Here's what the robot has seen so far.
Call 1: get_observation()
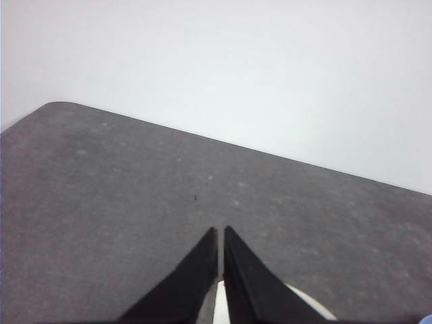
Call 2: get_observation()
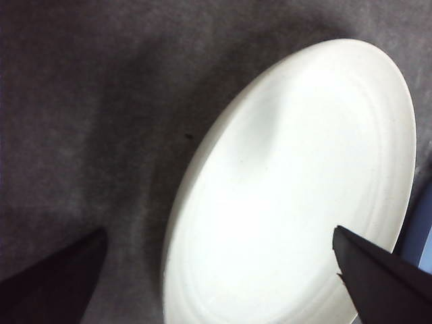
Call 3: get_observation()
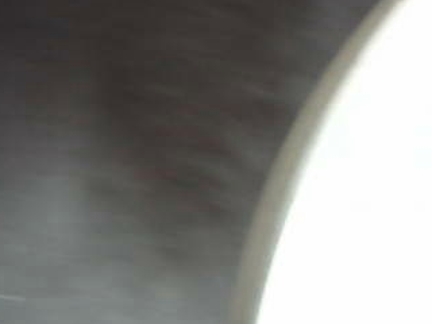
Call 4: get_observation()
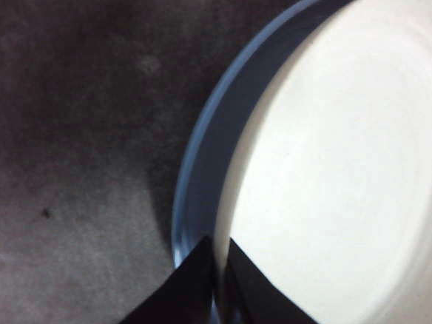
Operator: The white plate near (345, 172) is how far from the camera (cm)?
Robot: 16.1 cm
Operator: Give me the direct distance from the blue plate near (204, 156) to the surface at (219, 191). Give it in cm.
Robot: 1.5 cm
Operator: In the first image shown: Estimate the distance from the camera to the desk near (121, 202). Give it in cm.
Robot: 46.2 cm
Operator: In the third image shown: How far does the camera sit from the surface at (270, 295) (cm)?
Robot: 12.3 cm
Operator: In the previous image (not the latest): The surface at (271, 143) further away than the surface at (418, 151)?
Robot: yes
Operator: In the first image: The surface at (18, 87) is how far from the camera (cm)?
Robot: 68.1 cm
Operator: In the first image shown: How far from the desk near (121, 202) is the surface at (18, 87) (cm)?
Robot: 43.5 cm
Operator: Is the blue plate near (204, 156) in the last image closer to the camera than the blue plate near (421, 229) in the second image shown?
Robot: yes
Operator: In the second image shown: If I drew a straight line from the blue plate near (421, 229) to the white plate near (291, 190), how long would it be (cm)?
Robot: 18.8 cm
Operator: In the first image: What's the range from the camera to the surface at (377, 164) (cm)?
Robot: 84.7 cm
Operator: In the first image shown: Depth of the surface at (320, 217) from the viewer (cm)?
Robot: 60.1 cm
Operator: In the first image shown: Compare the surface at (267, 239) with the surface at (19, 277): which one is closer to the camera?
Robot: the surface at (19, 277)
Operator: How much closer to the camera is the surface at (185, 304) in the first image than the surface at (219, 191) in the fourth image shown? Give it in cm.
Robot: 6.0 cm
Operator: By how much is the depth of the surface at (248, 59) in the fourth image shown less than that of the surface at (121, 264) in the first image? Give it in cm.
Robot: 21.5 cm
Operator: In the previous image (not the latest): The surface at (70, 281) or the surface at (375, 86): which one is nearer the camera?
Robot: the surface at (375, 86)
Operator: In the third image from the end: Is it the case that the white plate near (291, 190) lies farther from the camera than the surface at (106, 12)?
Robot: yes
